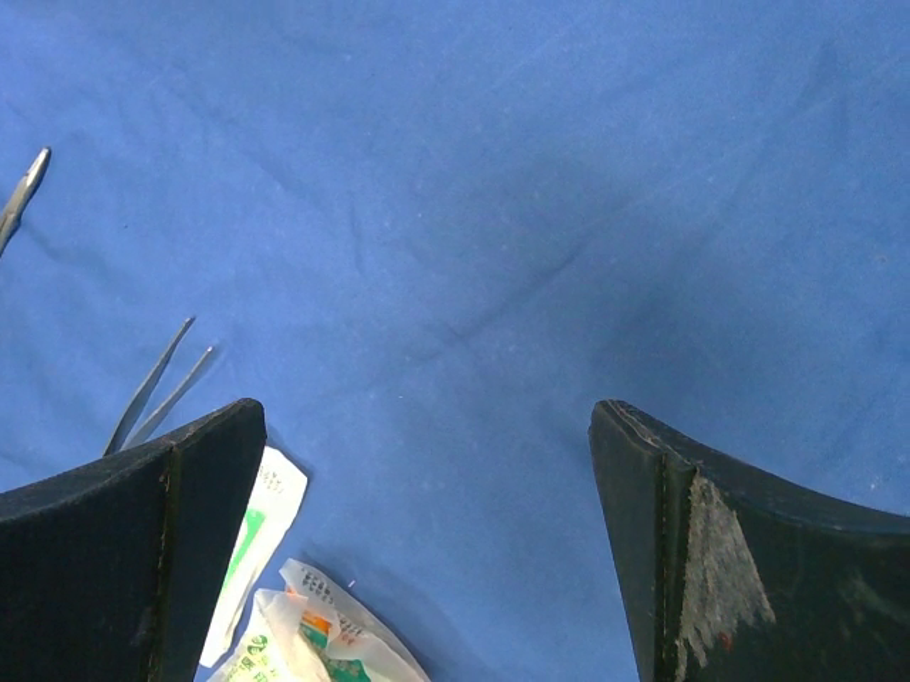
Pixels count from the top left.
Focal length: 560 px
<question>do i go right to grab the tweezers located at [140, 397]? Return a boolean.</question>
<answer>False</answer>
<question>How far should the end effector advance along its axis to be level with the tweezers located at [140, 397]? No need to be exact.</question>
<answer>Roughly 3 in.</answer>
